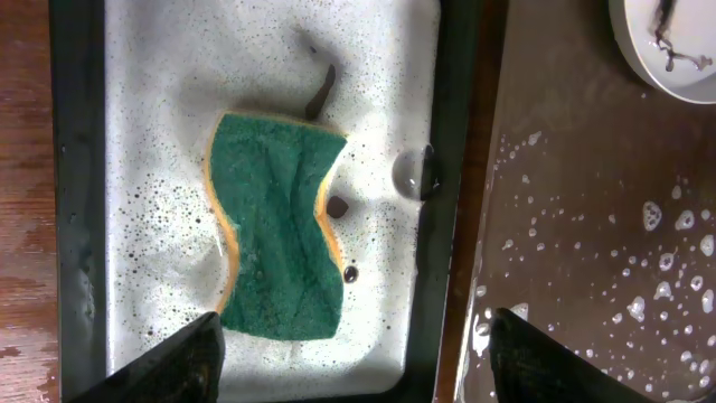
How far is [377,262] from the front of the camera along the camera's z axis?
0.226 m

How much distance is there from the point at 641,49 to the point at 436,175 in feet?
0.601

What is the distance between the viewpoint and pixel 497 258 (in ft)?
0.834

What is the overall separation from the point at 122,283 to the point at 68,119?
8.8cm

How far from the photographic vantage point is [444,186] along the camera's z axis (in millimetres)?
211

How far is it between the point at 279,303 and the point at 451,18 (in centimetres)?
18.6

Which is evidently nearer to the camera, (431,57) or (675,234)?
(431,57)

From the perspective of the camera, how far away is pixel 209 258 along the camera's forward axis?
0.202m

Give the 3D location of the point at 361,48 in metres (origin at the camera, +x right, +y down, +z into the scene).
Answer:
(0.001, -0.088, 0.207)

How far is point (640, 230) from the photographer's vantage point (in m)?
0.284

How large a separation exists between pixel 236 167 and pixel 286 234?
0.042 meters

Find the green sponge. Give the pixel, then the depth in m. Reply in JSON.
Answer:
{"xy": [274, 224], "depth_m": 0.182}

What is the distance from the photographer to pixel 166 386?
0.224ft

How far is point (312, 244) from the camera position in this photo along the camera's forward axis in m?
0.192

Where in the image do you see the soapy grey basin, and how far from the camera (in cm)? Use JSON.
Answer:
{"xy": [77, 202], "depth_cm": 16.2}

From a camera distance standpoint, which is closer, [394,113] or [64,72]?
[64,72]

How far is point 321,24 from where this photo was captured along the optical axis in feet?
0.658

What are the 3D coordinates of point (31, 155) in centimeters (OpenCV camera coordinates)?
(-16.5, -2.4, 18.1)

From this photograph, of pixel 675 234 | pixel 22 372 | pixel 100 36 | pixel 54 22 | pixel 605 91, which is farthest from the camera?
pixel 675 234
